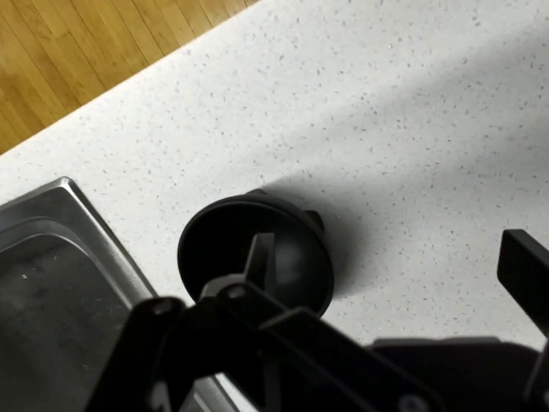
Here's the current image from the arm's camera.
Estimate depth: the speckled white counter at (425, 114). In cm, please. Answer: Looks like 28.9 centimetres.
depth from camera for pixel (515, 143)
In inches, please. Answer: Looks like 11.0 inches.
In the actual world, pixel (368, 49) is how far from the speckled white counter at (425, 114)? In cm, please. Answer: Around 6.0 centimetres.
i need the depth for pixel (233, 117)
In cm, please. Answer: Its depth is about 33.1 centimetres.
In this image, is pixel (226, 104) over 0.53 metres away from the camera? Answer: No.
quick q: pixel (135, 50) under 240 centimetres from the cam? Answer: Yes.
